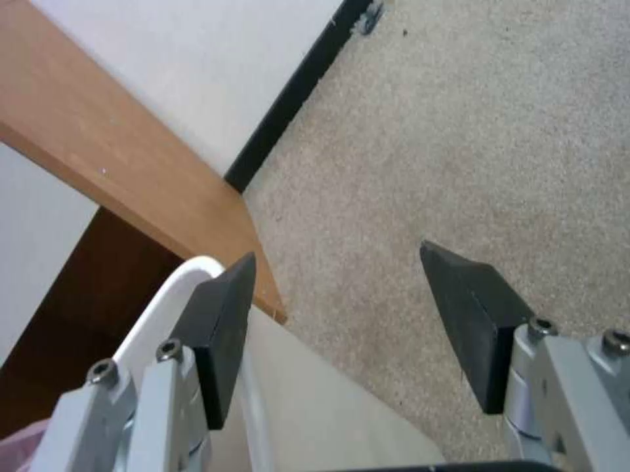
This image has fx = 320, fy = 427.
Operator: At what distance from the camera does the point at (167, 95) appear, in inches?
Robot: ~24 in
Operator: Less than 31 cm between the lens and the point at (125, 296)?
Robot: nope
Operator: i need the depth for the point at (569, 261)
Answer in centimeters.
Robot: ~32 cm
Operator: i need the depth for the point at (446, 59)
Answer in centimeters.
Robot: ~52 cm
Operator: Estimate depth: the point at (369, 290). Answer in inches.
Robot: ~18 in
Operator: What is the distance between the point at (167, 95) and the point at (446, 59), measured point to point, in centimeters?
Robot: ~52 cm
